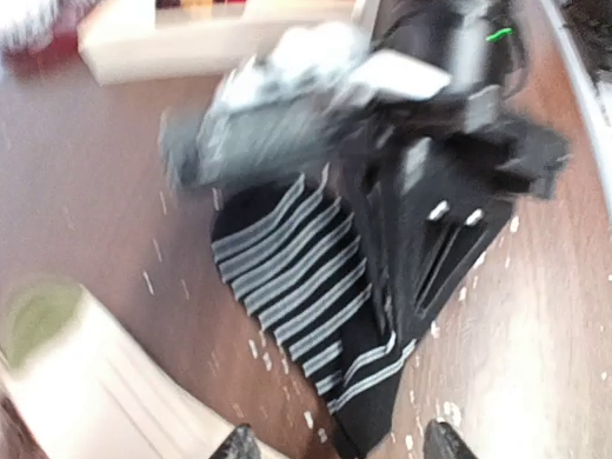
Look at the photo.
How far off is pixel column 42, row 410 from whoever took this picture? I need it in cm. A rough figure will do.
About 16cm
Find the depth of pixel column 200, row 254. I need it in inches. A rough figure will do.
About 9in
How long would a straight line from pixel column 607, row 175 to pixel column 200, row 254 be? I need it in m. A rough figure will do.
About 0.27m
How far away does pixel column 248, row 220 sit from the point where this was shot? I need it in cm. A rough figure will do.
About 22cm
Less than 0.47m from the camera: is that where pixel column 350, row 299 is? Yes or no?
Yes
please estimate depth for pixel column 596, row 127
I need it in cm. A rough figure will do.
About 23cm
